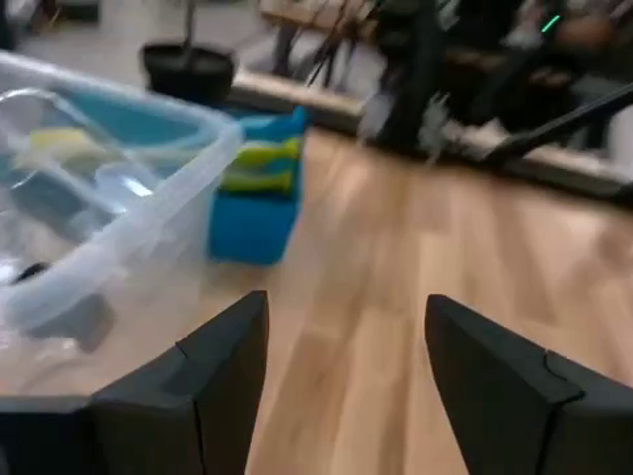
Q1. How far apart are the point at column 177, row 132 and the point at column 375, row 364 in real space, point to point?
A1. Roughly 20.9 cm

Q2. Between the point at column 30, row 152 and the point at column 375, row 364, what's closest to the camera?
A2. The point at column 30, row 152

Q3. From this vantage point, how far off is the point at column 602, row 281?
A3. Roughly 43.4 cm

